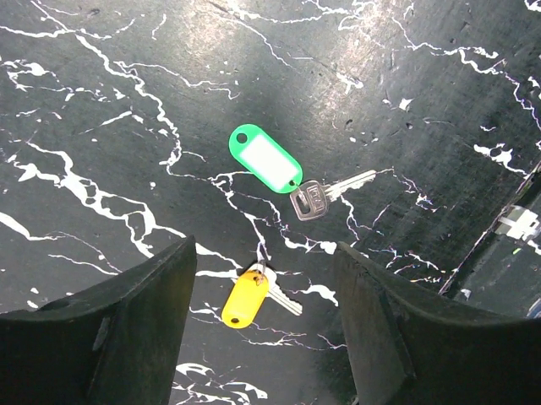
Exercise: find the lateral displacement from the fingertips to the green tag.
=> 3mm left
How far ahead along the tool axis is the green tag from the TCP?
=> roughly 63mm
